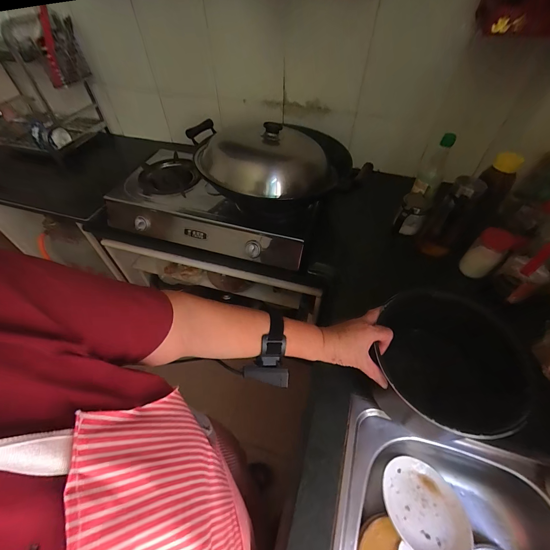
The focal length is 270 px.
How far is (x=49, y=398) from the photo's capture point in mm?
170

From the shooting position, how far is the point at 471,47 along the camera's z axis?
0.684 m

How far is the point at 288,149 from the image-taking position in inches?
28.19

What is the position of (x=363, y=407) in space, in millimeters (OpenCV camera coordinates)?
(167, 250, 509)

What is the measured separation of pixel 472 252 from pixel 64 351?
2.625 ft

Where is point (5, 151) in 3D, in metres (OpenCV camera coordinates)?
(-1.172, -0.536, 1.182)

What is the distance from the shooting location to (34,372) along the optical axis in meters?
0.167

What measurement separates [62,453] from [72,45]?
54.86 inches

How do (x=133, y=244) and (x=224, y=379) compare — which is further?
(x=224, y=379)

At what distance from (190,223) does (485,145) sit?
3.240 ft

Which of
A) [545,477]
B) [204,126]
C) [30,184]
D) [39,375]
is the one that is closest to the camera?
[39,375]

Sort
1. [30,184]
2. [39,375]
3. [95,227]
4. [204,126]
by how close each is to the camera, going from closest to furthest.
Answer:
1. [39,375]
2. [204,126]
3. [95,227]
4. [30,184]

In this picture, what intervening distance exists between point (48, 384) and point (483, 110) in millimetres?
1140

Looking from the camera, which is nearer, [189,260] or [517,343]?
[517,343]

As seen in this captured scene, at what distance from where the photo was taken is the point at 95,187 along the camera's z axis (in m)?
1.123

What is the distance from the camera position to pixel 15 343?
0.526 feet

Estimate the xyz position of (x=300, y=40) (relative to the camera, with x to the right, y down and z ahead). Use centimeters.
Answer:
(6.2, -55.9, 64.7)

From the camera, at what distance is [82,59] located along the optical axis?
107.0 centimetres

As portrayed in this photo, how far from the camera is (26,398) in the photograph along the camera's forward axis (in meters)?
0.160

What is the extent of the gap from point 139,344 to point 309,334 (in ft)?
0.773

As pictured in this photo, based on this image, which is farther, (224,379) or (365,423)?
(224,379)

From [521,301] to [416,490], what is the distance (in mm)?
467

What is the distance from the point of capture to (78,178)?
114.0cm
